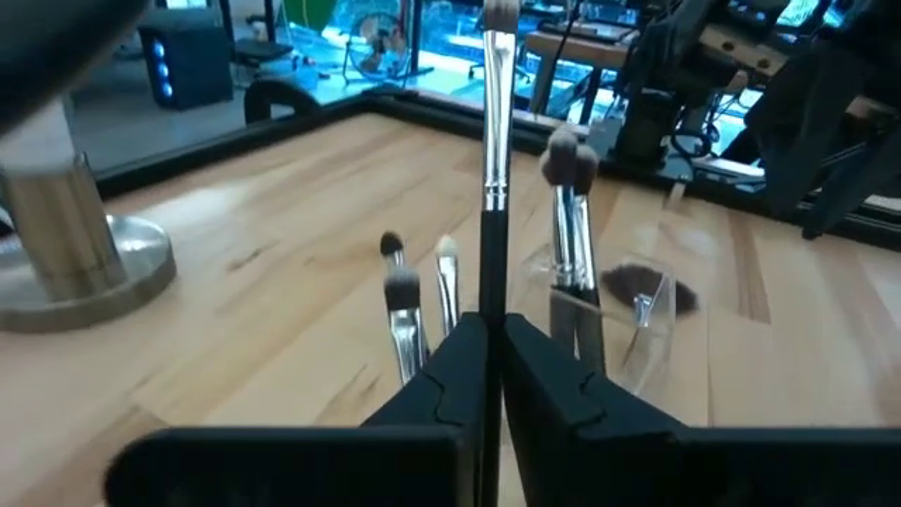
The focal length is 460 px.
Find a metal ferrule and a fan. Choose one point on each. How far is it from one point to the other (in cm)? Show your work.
Metal ferrule: pixel (499, 41), depth ≈ 9.7 cm
Fan: pixel (376, 54), depth ≈ 411.9 cm
Difference in the image plane ≈ 193.4 cm
Depth difference = 411.9 − 9.7 = 402.2 cm
Straight-line distance = √(difference in the image plane² + depth difference²) = √(193.4² + 402.2²) = 446.3 cm
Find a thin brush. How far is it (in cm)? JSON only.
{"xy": [493, 226], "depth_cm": 9.9}
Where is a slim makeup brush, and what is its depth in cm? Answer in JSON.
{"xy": [589, 324], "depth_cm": 21.7}
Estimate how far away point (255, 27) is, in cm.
417.4
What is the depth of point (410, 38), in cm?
411.2
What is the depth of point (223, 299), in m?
0.28
